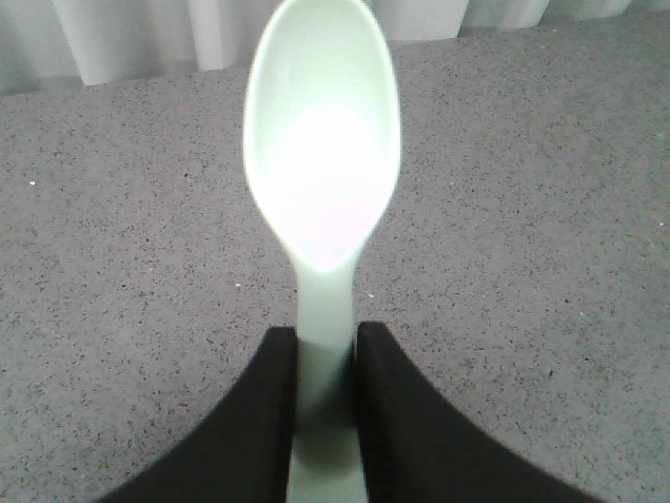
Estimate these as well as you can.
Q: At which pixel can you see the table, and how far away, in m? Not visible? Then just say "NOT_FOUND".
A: (546, 209), 0.508 m
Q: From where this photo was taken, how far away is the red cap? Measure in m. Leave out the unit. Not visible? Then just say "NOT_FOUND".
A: NOT_FOUND
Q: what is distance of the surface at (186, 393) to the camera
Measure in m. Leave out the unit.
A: 0.393
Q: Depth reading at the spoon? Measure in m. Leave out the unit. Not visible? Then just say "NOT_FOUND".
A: 0.140
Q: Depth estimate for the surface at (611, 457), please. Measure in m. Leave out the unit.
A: 0.399
